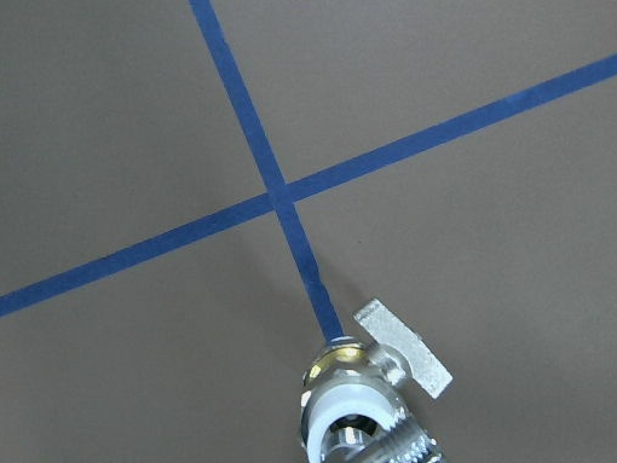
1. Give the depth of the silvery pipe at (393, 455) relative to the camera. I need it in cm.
16.5 centimetres
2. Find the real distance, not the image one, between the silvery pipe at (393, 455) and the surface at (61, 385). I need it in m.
0.201 metres
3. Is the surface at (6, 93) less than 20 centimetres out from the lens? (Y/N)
N
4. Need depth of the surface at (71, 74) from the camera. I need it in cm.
28.4 centimetres
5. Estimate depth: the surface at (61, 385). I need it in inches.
11.6 inches
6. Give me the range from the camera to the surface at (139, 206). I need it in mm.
286 millimetres
